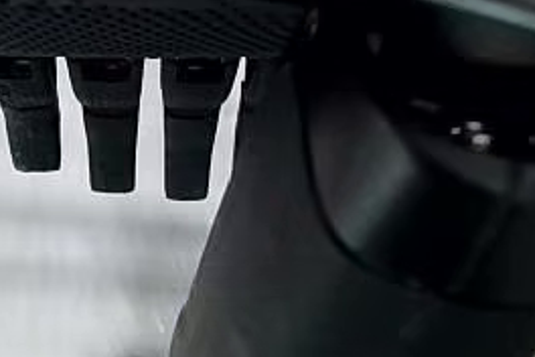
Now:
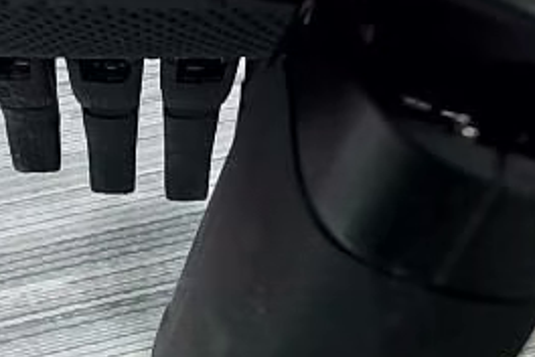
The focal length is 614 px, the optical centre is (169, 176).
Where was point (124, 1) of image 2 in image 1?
on the gripper
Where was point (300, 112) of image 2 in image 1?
on the gripper
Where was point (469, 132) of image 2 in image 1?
on the gripper
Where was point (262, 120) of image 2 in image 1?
on the gripper
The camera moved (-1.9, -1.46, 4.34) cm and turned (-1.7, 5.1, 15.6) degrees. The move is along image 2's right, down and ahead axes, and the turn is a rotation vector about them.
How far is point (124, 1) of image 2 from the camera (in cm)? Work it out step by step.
In image 1: it moves with the camera, so can't triangulate
Estimated depth ~ 7.2 cm
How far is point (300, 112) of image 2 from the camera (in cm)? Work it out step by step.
In image 1: it moves with the camera, so can't triangulate
Estimated depth ~ 6.0 cm
